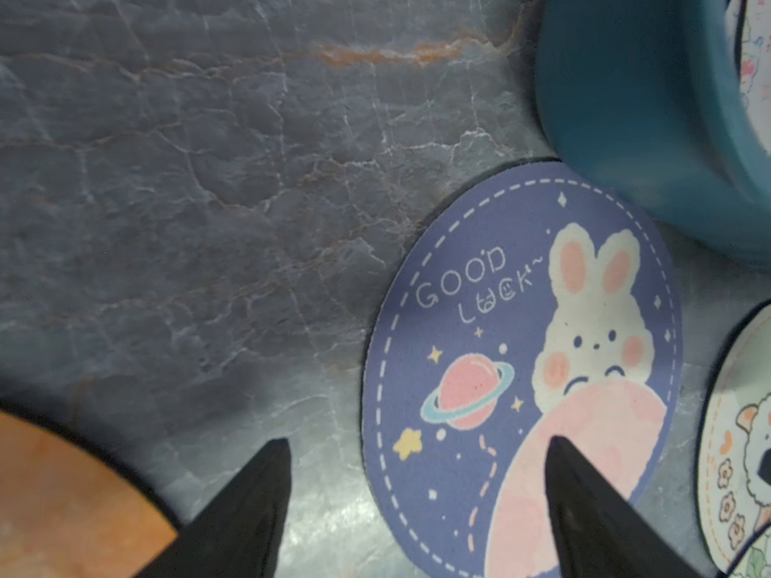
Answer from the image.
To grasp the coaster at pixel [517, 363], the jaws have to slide right.
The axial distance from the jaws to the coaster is 50 millimeters.
